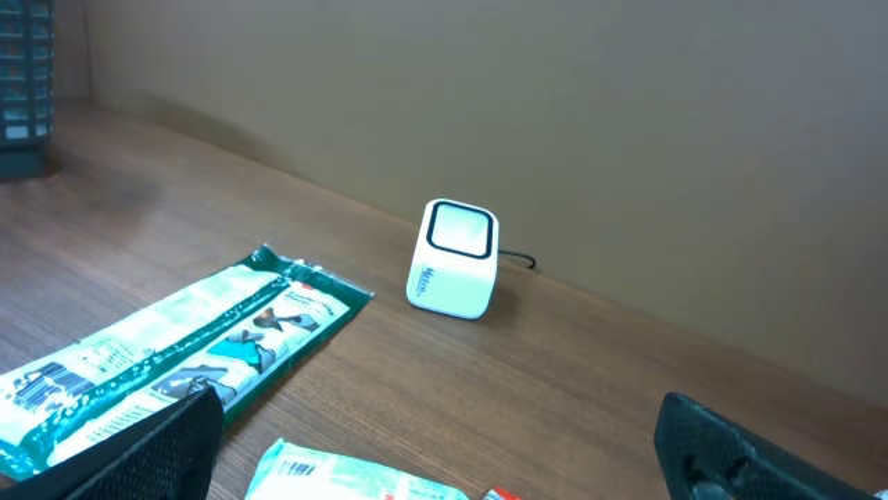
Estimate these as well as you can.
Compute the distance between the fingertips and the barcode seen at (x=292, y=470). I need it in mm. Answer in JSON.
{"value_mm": 203}
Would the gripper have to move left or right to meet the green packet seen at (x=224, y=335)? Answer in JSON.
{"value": "left"}
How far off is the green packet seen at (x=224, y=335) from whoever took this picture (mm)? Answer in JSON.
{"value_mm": 350}
